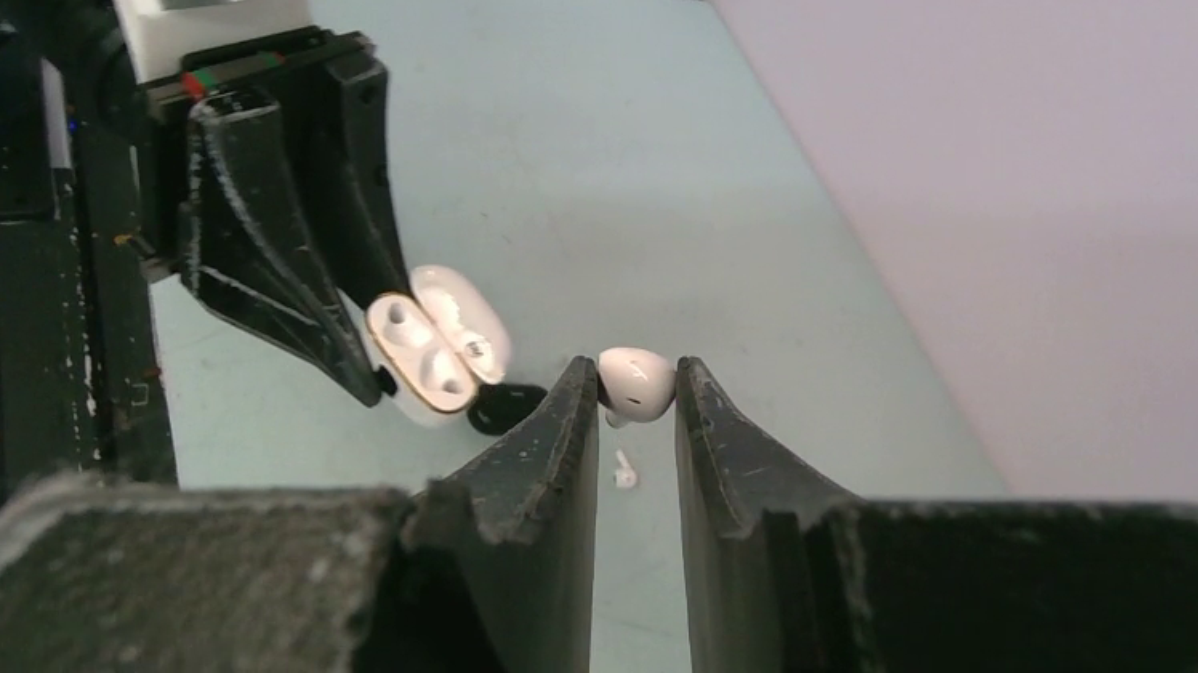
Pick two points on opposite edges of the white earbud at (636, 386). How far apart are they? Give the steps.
Physical size ≈ 1.5 cm
Endpoints: (636, 348), (636, 422)
Apparent size = 422 - 348 = 74 px
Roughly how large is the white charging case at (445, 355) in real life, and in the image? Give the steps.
Physical size ≈ 4.9 cm
Endpoints: (394, 293), (476, 393)
Apparent size = √((476 - 394)² + (393 - 293)²) = 129 px
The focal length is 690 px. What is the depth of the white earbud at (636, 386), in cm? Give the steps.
Depth = focal length × physical size / apparent size = 690 × 1.5 / 74 = 14.0 cm
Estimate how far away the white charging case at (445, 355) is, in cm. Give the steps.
Depth = focal length × physical size / apparent size = 690 × 4.9 / 129 = 26.2 cm
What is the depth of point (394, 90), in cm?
62.7
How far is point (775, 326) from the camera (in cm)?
68.2
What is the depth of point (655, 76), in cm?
81.7
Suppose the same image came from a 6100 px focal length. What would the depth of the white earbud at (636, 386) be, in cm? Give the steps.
Depth = focal length × physical size / apparent size = 6100 × 1.5 / 74 = 123.6 cm
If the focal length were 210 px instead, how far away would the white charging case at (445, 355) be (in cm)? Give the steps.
Depth = focal length × physical size / apparent size = 210 × 4.9 / 129 = 8.0 cm
